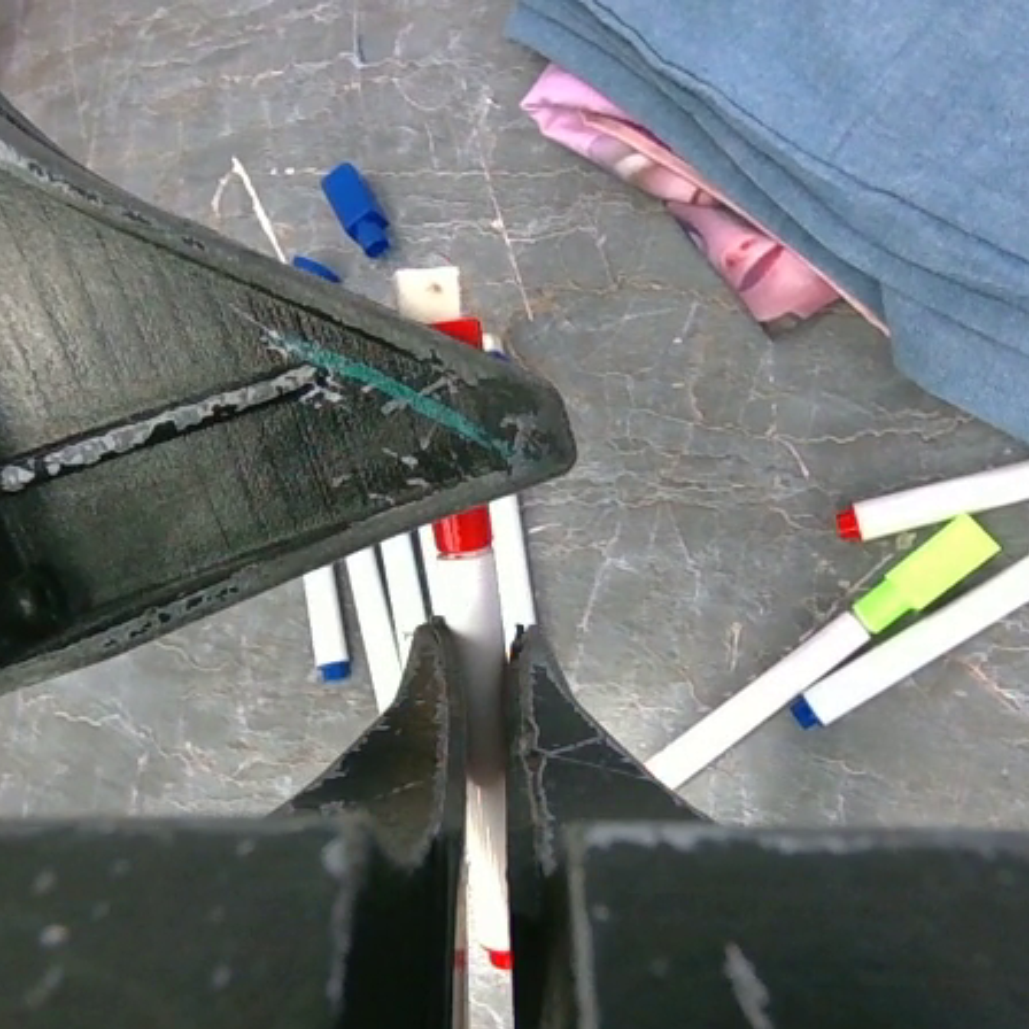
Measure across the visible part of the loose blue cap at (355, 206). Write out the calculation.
Real size ~ 3.4 cm
Edges: (335, 168), (382, 255)
Apparent size = sqrt((382 - 335)**2 + (255 - 168)**2) = 99 px
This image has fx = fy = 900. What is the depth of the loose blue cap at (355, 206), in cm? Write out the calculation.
Depth = focal length * real size / apparent size = 900 * 3.4 / 99 = 30.9 cm
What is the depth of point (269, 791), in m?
0.287
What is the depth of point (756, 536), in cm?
24.1
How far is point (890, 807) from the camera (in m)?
0.220
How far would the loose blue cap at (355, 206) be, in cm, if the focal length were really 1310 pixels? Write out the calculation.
Depth = focal length * real size / apparent size = 1310 * 3.4 / 99 = 45.0 cm
